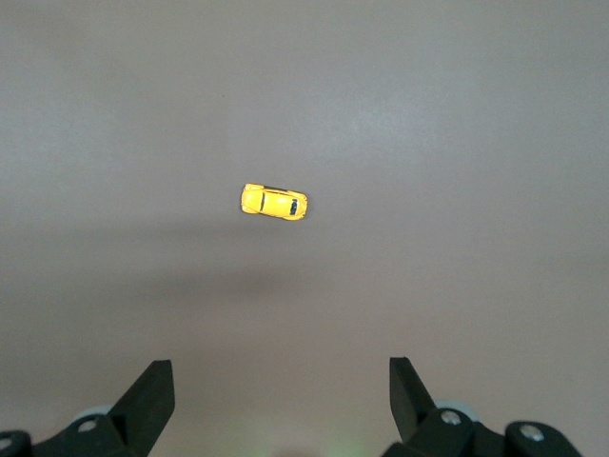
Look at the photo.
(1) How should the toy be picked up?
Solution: Grip it gently across its narrow sides, keeping the jaws level with its body.
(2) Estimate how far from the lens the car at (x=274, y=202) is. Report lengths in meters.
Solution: 0.572m
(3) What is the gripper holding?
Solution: Nothing, it is empty.
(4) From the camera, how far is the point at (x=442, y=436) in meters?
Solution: 0.097m
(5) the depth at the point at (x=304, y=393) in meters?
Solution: 0.672m
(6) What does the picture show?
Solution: A small yellow toy car sits on a plain grey surface, with two black gripper fingers at the bottom edge.
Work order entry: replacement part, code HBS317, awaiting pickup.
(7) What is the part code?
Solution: The part code is HBS317.
